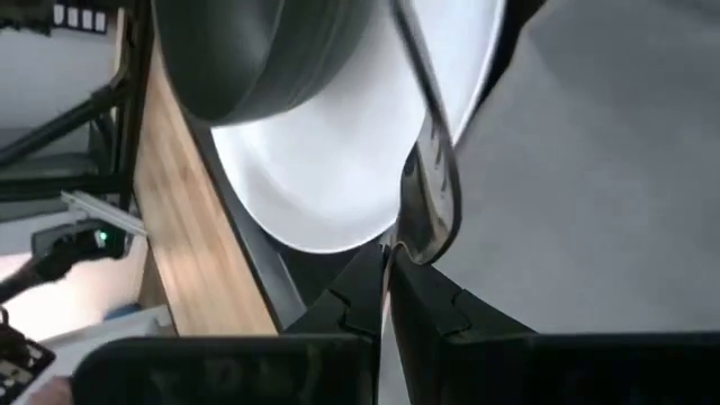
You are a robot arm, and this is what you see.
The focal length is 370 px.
1. Which is nearer in depth, the point at <495, 258> or the point at <226, 161>? Answer in JSON.
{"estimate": "point at <495, 258>"}
2. Going by depth from the camera, is the point at <253, 196> the nearer one relative to the point at <453, 302>? Answer in JSON.
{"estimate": false}
3. I want to know how far the point at <226, 161> is from the point at <214, 48>. Give it in millimetres. Answer in JSON.
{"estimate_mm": 102}
4. Please identify which of the point at <214, 48> and the point at <147, 114> is nearest the camera. Answer in JSON.
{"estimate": "point at <214, 48>"}
5. Distance of the point at <209, 209> from the lens? Give it in millimetres. Answer in JSON.
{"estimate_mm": 413}
6. How far apart, point to point, are the point at <209, 209> and the point at <147, 114>? Give it in millimetres. Answer in JSON.
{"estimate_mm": 258}
